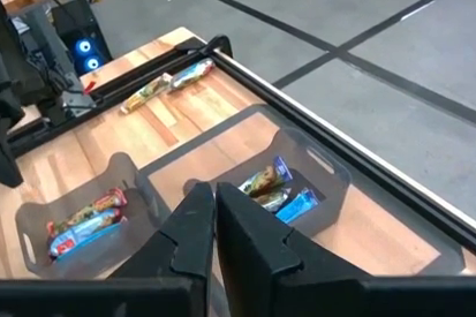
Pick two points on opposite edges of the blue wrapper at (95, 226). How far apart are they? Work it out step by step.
Real size ≈ 12.0 cm
Edges: (49, 252), (120, 213)
Size in the image = √((120 − 49)² + (252 − 213)²) = 81 px
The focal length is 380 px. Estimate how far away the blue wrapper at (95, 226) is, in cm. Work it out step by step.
Depth = focal length × real size ÷ size in the image = 380 × 12.0 ÷ 81 = 56.3 cm
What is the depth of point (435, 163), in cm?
151.2
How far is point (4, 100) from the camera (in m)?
0.427
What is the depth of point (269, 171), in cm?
57.7
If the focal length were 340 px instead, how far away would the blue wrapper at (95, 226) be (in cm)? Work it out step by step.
Depth = focal length × real size ÷ size in the image = 340 × 12.0 ÷ 81 = 50.4 cm
